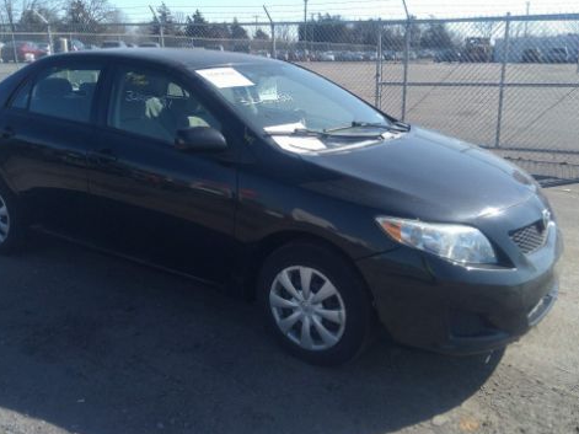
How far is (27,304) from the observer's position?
13.9 feet

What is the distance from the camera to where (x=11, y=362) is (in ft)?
11.5

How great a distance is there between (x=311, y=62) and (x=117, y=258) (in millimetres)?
10187

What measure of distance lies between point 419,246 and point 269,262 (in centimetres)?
91

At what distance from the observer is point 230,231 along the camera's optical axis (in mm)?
3606

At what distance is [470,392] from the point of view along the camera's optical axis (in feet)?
10.8

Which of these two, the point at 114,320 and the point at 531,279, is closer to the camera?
the point at 531,279

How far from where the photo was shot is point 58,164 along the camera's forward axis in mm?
4429

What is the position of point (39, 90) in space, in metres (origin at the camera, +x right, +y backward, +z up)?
(-1.98, -4.76, 1.00)

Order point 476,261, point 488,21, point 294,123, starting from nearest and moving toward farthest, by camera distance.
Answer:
point 476,261 < point 294,123 < point 488,21

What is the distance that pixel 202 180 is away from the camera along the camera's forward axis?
365 cm

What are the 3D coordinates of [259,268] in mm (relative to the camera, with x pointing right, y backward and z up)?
(-176, -3640, -306)

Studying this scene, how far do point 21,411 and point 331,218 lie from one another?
6.02ft

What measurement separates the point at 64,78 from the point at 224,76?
1442 millimetres

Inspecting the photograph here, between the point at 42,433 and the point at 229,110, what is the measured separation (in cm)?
200

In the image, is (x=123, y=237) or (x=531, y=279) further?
(x=123, y=237)

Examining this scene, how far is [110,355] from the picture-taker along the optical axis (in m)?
3.59

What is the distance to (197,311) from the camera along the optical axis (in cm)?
418

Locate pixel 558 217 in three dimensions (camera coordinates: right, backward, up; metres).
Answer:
(2.79, -6.36, 0.00)

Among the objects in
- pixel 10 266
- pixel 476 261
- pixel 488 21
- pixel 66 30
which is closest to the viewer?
pixel 476 261

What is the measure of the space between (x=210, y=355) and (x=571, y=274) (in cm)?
298

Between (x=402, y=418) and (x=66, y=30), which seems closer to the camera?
(x=402, y=418)

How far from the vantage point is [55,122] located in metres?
4.51
